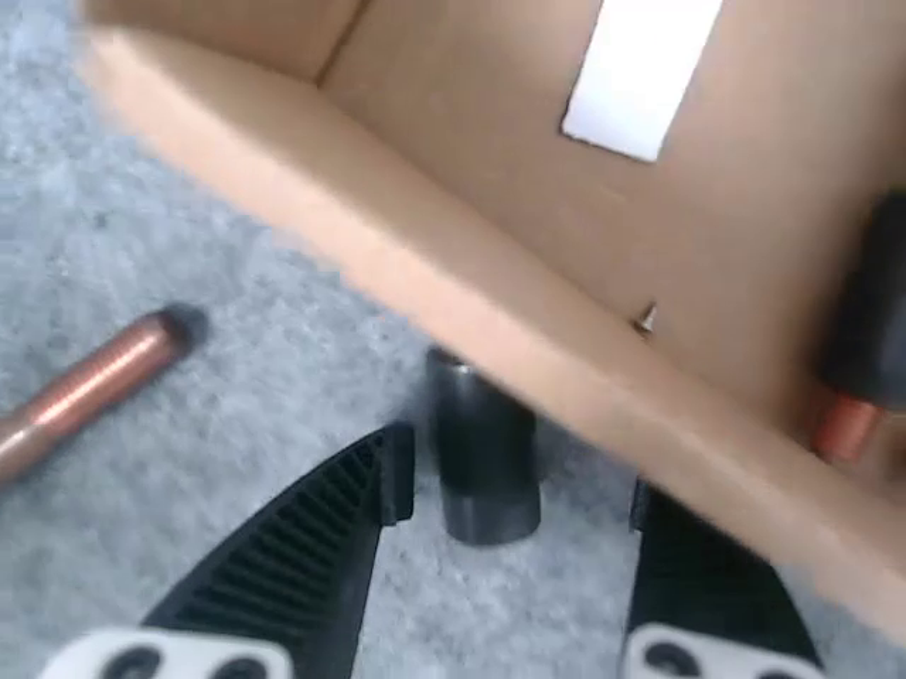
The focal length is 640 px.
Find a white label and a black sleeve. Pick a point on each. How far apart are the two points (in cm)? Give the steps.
White label: pixel (637, 65), depth ≈ 10.5 cm
Black sleeve: pixel (480, 444), depth ≈ 10.8 cm
Difference across the image ≈ 6.8 cm
Depth difference = 10.8 − 10.5 = 0.3 cm
Distance = √(difference across the image² + depth difference²) = √(6.8² + 0.3²) = 6.8 cm
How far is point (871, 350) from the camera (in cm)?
10.7
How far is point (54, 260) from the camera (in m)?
0.114
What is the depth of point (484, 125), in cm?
10.8
